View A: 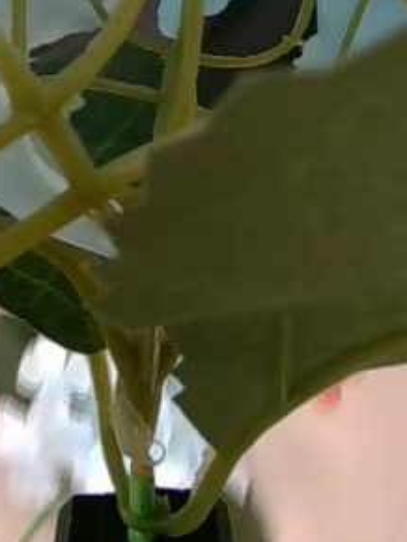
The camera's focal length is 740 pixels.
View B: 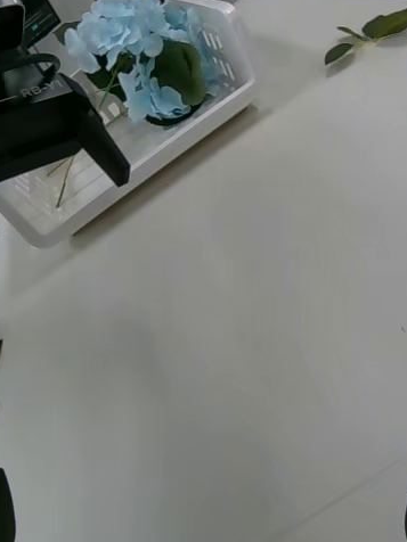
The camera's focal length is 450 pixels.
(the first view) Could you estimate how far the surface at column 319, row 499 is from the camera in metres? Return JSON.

{"answer_m": 0.459}

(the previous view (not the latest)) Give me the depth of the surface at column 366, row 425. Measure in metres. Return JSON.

{"answer_m": 0.473}

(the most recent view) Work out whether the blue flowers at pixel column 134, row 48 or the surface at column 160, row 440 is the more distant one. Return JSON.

{"answer": "blue flowers at pixel column 134, row 48"}

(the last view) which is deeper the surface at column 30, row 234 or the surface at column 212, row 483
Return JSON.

{"answer": "surface at column 30, row 234"}

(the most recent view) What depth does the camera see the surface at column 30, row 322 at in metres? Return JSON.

{"answer_m": 0.518}

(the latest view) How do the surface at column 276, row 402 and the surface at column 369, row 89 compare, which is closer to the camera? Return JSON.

{"answer": "surface at column 276, row 402"}

